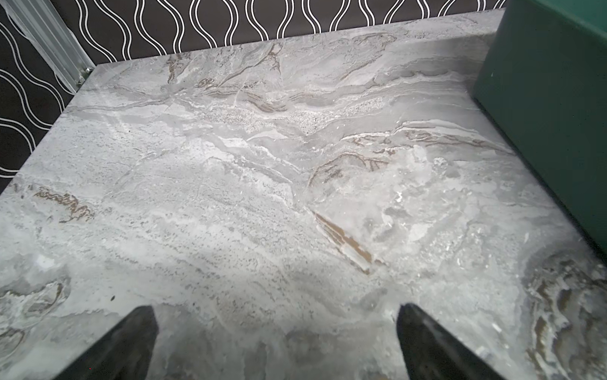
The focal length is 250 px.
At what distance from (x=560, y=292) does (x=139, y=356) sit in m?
0.20

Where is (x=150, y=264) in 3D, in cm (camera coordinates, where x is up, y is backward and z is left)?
(-4.7, -16.4, 10.4)

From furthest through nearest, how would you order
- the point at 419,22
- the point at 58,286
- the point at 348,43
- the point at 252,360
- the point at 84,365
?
1. the point at 419,22
2. the point at 348,43
3. the point at 58,286
4. the point at 252,360
5. the point at 84,365

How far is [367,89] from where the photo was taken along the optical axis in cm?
26.9

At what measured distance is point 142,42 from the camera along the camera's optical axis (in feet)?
1.14

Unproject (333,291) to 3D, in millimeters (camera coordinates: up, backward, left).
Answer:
(-55, -154, -16)

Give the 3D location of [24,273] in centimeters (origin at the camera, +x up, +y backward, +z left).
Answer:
(-5.5, -16.1, 19.6)

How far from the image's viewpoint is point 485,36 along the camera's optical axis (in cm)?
32.1

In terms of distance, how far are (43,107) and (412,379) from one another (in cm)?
46.1

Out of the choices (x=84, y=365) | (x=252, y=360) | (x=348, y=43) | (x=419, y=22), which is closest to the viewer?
(x=84, y=365)

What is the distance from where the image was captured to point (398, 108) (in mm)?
250

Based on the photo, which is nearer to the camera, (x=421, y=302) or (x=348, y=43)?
(x=421, y=302)

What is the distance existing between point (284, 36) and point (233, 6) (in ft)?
0.27

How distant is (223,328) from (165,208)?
99mm

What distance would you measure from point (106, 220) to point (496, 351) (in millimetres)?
257

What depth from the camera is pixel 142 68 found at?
32.1 centimetres

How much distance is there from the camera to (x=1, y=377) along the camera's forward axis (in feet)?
0.42

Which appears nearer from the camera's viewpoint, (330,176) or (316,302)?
(316,302)

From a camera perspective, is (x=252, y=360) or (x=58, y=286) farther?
(x=58, y=286)

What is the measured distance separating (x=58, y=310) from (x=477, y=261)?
25.8 cm

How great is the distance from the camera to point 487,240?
17.2 centimetres

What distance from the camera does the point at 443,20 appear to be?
1.159 ft

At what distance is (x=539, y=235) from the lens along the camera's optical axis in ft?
0.57
